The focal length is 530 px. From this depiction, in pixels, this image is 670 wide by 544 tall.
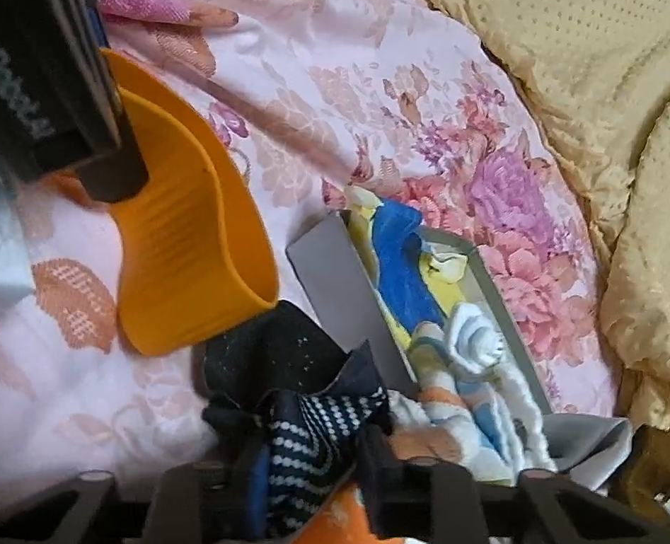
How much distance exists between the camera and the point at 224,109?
0.236 metres

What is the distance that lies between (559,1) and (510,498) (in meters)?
0.764

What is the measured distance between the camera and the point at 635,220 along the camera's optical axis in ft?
1.993

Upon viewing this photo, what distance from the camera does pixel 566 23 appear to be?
25.47 inches

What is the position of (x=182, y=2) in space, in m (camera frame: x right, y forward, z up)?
(-0.060, 0.187, 0.110)

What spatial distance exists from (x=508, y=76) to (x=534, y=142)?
0.097 m

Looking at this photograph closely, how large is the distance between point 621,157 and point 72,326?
2.415ft

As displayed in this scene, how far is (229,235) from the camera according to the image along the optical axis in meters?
0.150

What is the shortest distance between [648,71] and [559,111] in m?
0.279

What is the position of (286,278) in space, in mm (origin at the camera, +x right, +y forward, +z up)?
(-23, 255, -3)

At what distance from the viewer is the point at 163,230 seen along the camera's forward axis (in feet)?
0.465

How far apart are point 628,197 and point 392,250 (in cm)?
46.1

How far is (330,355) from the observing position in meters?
0.178

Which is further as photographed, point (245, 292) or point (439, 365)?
point (439, 365)

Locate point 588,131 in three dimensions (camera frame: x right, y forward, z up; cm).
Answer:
(32.4, 60.2, 18.4)

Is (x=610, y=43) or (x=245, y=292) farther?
(x=610, y=43)

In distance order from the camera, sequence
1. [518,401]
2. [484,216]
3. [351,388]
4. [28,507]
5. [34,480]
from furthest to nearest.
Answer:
[484,216] → [518,401] → [351,388] → [34,480] → [28,507]

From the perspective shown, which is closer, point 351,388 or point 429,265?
point 351,388

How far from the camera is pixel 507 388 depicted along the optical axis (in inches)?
8.48

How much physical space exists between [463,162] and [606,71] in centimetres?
38.3

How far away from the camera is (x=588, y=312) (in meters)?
0.568

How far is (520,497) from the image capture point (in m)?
0.084

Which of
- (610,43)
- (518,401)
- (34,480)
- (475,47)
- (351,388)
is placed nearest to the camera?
(34,480)
